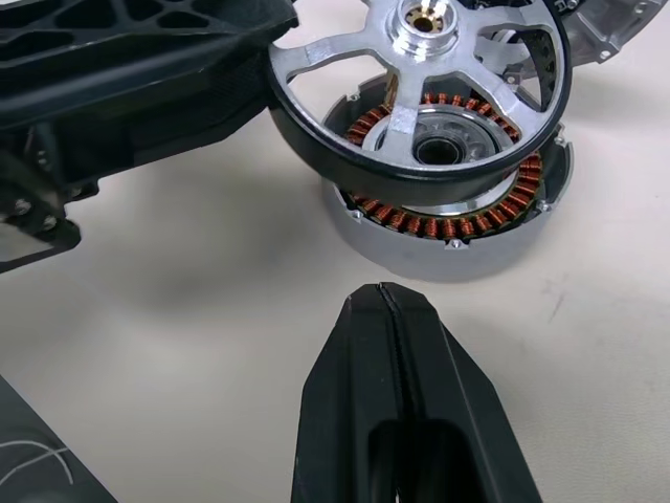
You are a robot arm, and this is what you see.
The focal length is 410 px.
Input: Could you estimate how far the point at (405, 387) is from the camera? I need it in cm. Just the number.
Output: 6.3
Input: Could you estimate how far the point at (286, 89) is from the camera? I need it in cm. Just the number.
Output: 9.4
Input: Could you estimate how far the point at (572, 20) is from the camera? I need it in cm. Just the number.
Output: 13.6
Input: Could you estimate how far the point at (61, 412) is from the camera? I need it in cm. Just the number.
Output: 14.5
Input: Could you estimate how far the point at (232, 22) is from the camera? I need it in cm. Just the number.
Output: 8.7
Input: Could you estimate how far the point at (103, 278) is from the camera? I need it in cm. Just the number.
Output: 17.2
